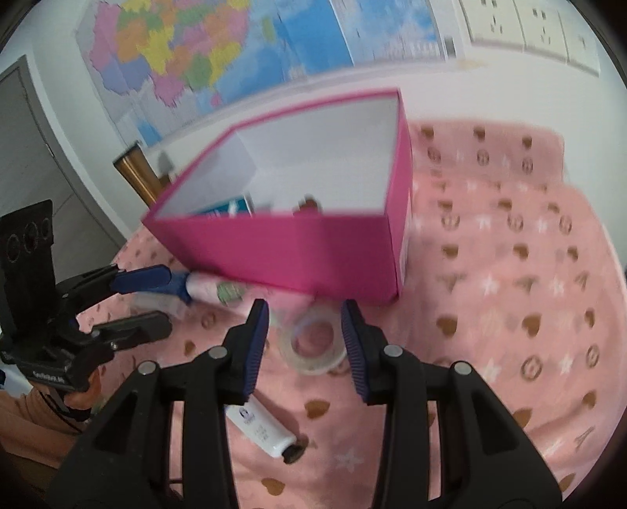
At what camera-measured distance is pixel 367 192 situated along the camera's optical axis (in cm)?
29.4

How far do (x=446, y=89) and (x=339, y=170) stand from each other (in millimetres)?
210

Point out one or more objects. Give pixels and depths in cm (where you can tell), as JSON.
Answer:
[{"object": "open pink box", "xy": [294, 251], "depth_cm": 17.2}, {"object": "pink patterned blanket", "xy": [510, 274], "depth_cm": 15.5}, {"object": "pink-and-green tube", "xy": [220, 292], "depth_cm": 23.1}, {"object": "brass-coloured post", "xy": [137, 172], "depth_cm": 47.0}, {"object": "wall", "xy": [261, 109], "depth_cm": 38.4}, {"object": "clear tape roll", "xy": [314, 345]}]

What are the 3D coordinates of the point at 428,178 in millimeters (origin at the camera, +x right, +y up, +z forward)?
(169, 92, 287)

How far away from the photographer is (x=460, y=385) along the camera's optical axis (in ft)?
0.176

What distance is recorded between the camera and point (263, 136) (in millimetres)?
382

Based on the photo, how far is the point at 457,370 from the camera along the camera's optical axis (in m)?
0.060

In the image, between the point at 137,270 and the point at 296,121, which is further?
the point at 296,121

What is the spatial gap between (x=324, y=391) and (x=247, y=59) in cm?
46.3

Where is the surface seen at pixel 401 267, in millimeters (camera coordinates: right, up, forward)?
(77, -17, 180)

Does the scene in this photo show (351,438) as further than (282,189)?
No

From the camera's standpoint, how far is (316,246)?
0.520 feet

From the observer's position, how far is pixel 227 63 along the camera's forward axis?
321mm

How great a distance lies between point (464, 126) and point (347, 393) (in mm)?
349

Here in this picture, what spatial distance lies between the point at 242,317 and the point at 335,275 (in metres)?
0.117

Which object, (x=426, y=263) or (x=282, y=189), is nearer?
(x=426, y=263)

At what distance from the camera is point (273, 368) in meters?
0.186

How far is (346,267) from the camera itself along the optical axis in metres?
0.166
